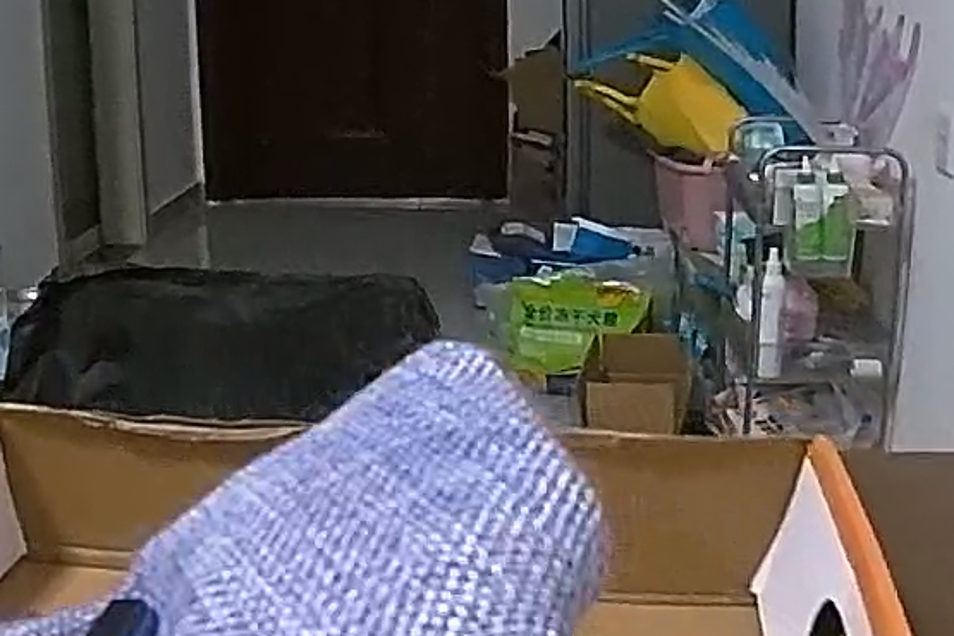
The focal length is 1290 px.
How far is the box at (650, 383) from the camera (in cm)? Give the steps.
Physical size ≈ 19.4 cm
Endpoints: (580, 383), (690, 383)
Apparent size = 690 − 580 = 110 px
Distance = focal length × physical size ÷ apparent size = 1290 × 19.4 ÷ 110 = 227.5 cm
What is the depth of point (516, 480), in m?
0.134
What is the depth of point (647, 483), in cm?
46.2
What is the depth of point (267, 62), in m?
4.874
